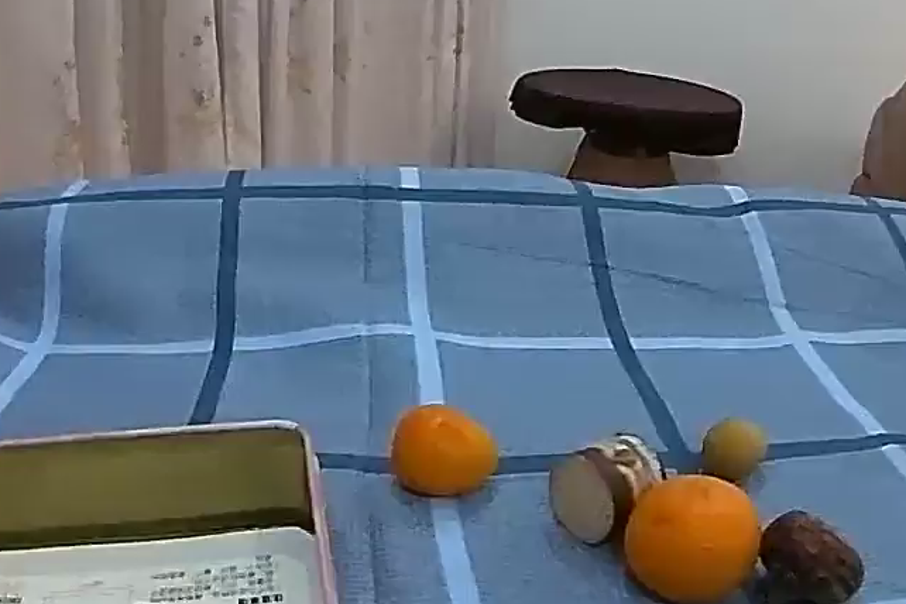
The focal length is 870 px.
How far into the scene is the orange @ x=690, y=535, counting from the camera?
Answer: About 27.8 centimeters
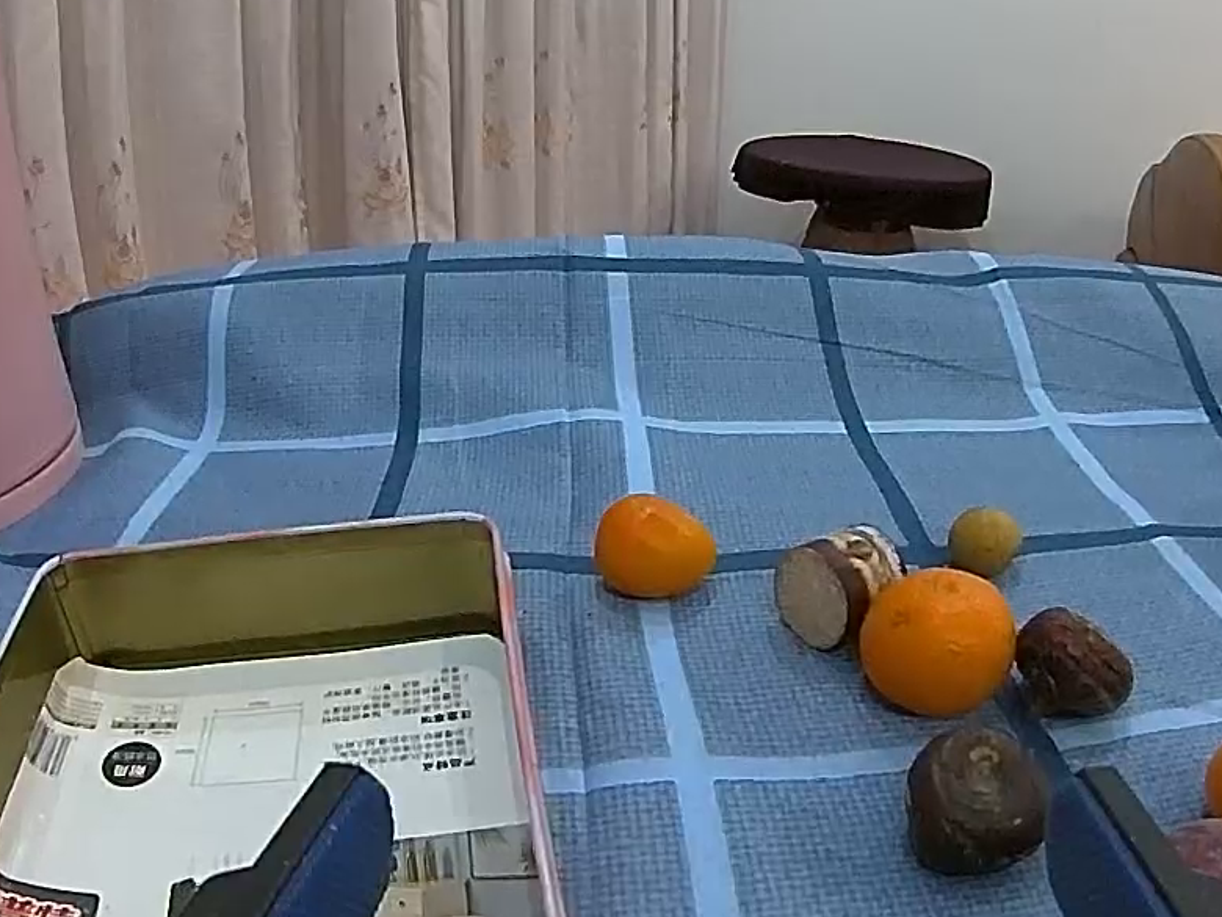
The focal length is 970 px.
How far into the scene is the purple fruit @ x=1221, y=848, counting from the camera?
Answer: About 17.9 centimeters
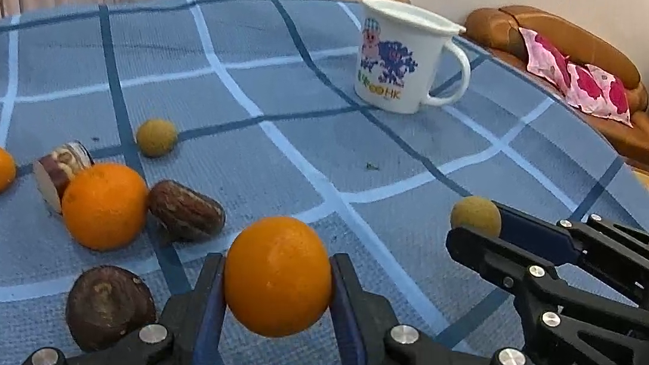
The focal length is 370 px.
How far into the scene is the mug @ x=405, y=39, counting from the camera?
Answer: About 29.6 centimeters
